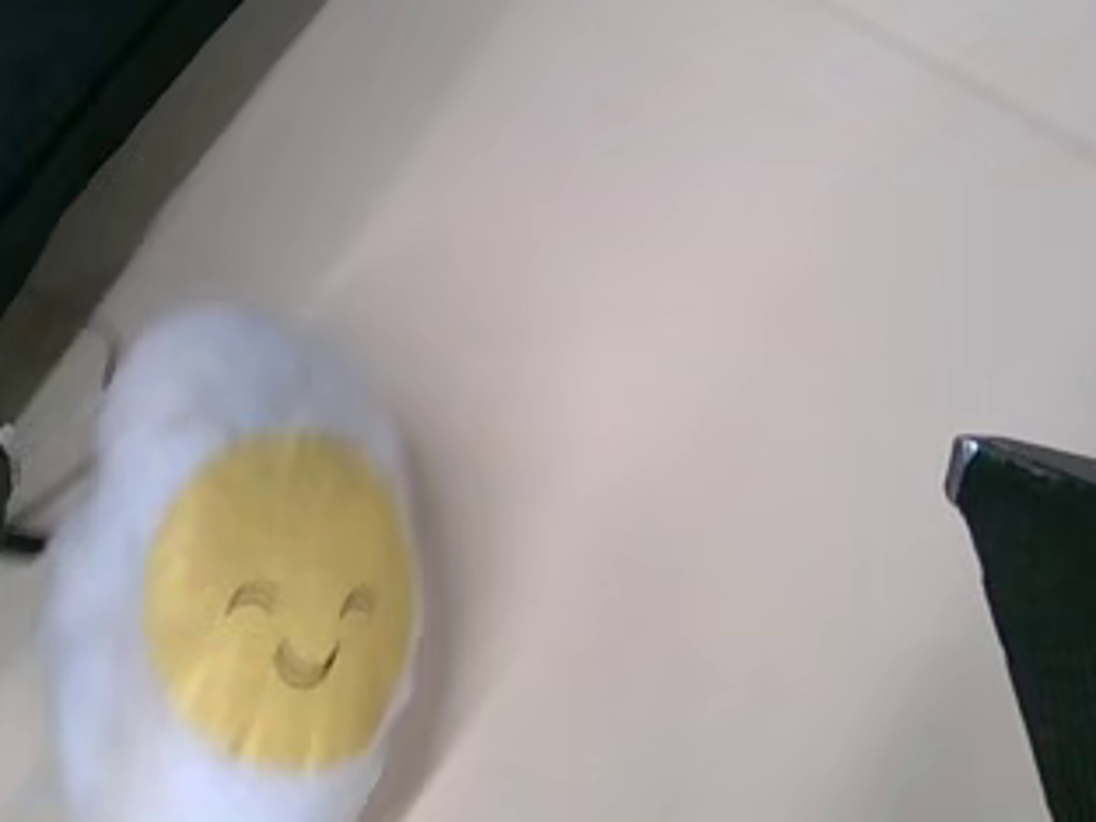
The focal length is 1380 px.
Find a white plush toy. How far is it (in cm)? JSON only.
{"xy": [232, 564], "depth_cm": 18.8}
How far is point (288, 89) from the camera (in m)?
0.269
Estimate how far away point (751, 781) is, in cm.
20.4
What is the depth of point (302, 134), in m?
0.264
